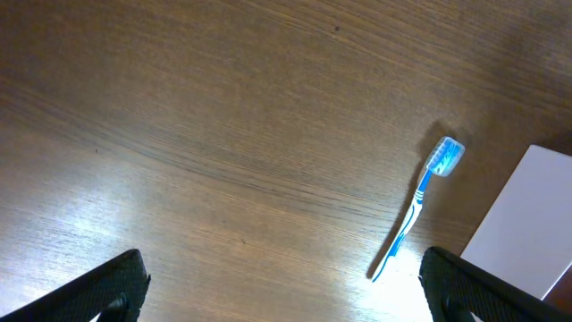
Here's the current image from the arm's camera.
The point at (541, 25) or the point at (168, 244), farther from camera? Answer in a sentence.
Answer:
For the point at (541, 25) versus the point at (168, 244), the deeper object is the point at (168, 244).
How far off is the point at (168, 244) from the point at (466, 118)? No need to be exact. Answer in a sentence.
Answer:
The distance separating the point at (466, 118) and the point at (168, 244) is roughly 343 millimeters.
Depth estimate for the point at (466, 118), please. No need to be exact. Answer in a sentence.
Answer:
The camera is separated from the point at (466, 118) by 279 millimeters.
I need to know which of the point at (113, 181) and the point at (454, 49) is farther from the camera. Answer in a sentence.
Answer:
Between the point at (113, 181) and the point at (454, 49), the greater distance from the camera belongs to the point at (113, 181).
Compute the depth of the point at (427, 161) in camera coordinates. No need to be exact. Answer in a sentence.
Answer:
Looking through the camera, the point at (427, 161) is about 285 millimeters away.
Guess how far the point at (264, 107) is from the lens. No need to be exact. Answer in a sentence.
Answer:
The distance from the camera to the point at (264, 107) is 280 millimeters.
